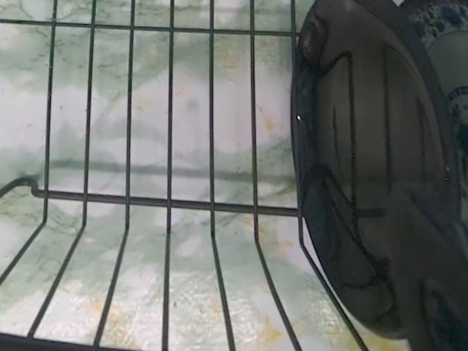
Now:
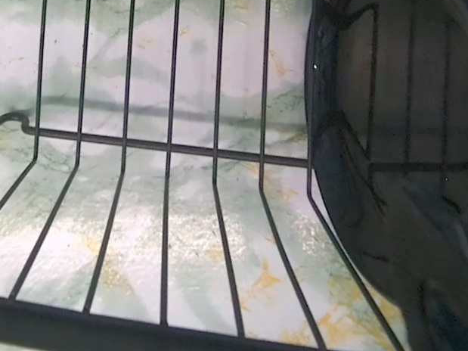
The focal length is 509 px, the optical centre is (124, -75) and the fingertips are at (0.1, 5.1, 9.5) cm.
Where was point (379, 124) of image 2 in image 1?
[361, 171]
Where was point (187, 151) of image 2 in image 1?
[187, 206]
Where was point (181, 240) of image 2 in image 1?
[185, 296]
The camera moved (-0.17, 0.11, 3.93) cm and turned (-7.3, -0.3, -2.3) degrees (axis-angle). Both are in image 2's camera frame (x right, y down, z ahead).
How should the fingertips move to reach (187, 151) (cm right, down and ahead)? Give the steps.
Same point in image 1: (187, 206)
Lens distortion: small, but non-square pixels can throw off triangulation
Estimated depth ≈ 30.1 cm
Right of the camera ≈ 3.7 cm
Down from the camera ≈ 12.5 cm
From the fingertips = (right, down, depth) - fingertips = (3.7, 12.5, 30.1) - (0.1, 5.1, 9.5) = (3.6, 7.4, 20.6) cm
Is that point where the fingertips would close? no
